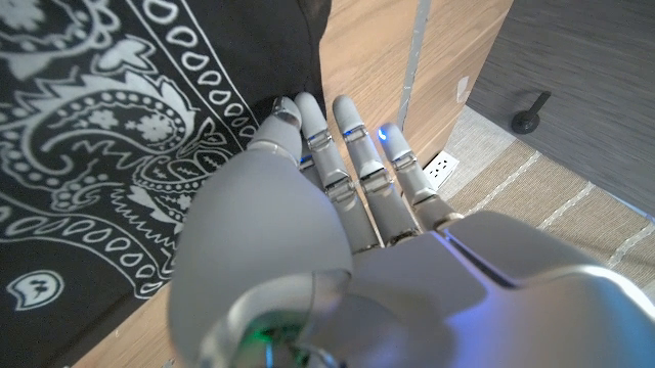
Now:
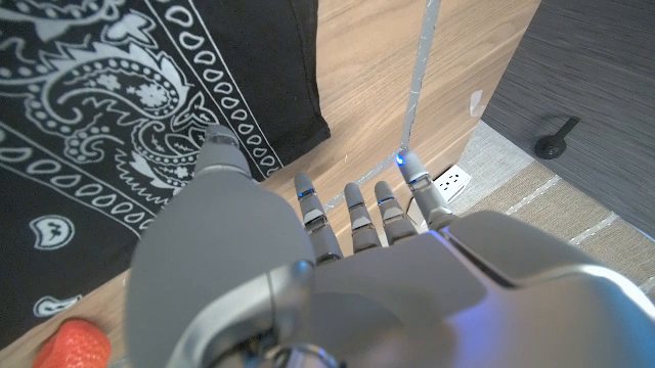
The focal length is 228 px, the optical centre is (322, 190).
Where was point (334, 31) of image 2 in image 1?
[329, 34]
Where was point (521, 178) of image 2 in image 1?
[505, 157]
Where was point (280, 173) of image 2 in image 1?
hidden
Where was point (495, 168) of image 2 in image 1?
[480, 149]
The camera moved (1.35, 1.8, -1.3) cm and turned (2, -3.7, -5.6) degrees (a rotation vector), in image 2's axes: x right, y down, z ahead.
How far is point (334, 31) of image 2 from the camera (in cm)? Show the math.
Match in image 1: (329, 34)
Lens distortion: small, but non-square pixels can throw off triangulation
Depth: about 15.4 cm
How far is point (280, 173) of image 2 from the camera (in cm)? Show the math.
Match in image 1: hidden, so can't triangulate
Depth: about 21.1 cm
